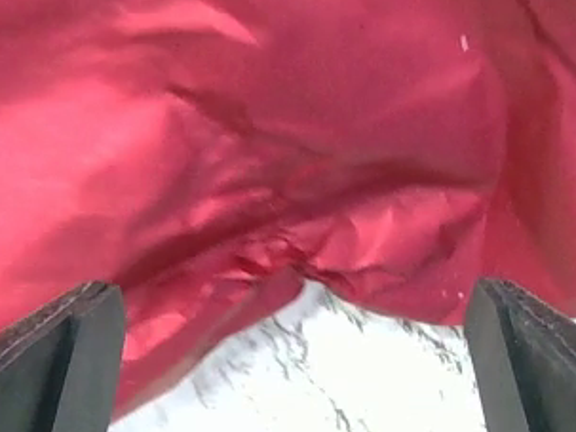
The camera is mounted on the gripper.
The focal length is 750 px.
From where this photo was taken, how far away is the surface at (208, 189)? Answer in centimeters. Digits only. 23.2
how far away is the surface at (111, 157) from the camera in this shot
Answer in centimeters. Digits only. 21.7
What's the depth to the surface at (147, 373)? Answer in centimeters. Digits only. 25.5
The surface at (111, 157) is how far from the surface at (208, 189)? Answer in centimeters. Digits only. 3.1
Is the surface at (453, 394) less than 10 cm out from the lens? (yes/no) no
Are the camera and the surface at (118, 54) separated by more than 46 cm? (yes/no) no
